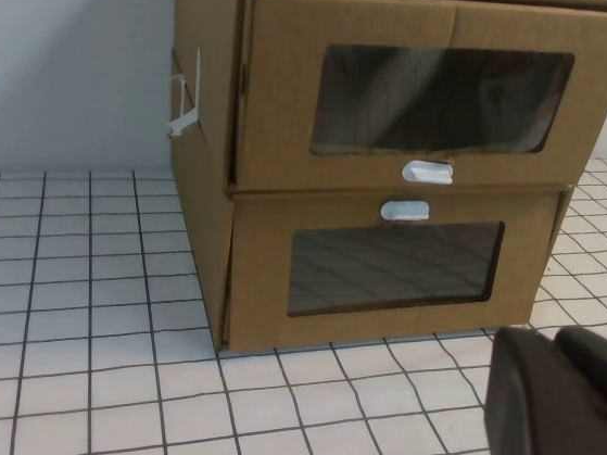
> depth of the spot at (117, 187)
It's about 0.724 m away.
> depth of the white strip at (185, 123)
It's about 0.597 m away.
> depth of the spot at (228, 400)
It's about 0.475 m away.
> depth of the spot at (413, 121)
It's about 0.452 m away.
